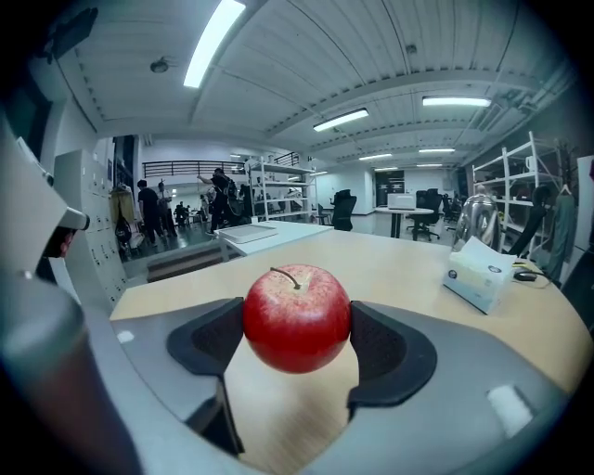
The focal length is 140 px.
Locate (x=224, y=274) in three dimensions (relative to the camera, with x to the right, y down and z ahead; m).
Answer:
(-0.227, 0.127, 0.395)

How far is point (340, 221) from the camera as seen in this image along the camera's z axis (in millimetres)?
2332

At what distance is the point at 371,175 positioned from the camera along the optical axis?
15.916 ft

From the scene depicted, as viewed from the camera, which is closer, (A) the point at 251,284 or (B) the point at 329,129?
(A) the point at 251,284

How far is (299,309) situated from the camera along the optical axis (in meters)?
0.07

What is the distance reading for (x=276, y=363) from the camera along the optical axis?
2.70 inches

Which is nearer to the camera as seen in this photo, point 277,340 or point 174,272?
point 277,340

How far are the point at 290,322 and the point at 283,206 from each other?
4408 millimetres

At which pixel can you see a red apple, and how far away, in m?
(297,317), 0.066 m

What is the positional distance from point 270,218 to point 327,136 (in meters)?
2.96

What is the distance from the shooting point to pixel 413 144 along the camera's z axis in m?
3.42

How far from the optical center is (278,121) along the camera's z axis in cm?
272.5

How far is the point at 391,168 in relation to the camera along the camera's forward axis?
4599mm

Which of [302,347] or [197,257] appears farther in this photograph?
[197,257]

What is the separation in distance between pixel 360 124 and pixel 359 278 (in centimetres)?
409.1

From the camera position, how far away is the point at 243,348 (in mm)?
168

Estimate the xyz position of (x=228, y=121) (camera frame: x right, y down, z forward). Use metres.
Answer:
(-1.515, -2.435, 2.424)

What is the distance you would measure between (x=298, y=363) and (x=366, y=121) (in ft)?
13.74
